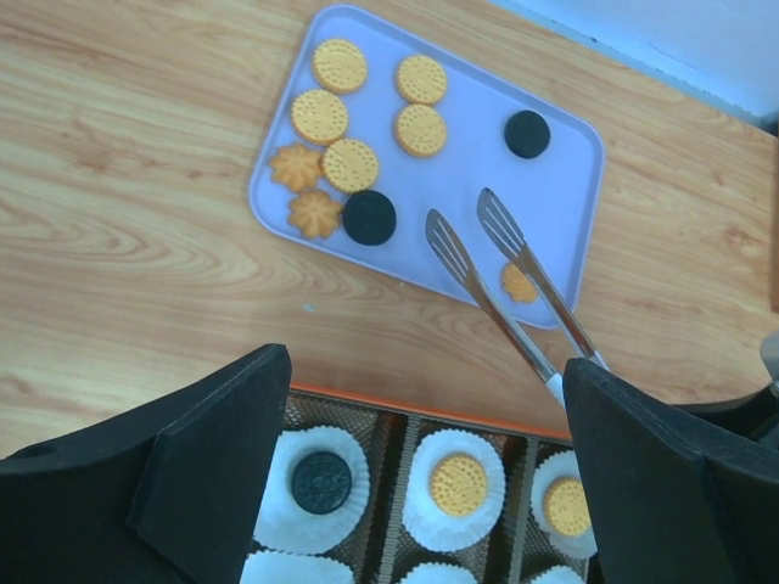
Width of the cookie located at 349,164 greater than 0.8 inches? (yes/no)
Yes.
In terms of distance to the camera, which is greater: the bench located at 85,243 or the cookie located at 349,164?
the cookie
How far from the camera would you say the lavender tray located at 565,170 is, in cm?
About 52.6 centimetres.
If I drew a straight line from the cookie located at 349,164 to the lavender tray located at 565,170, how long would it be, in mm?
Somewhere around 221 millimetres.
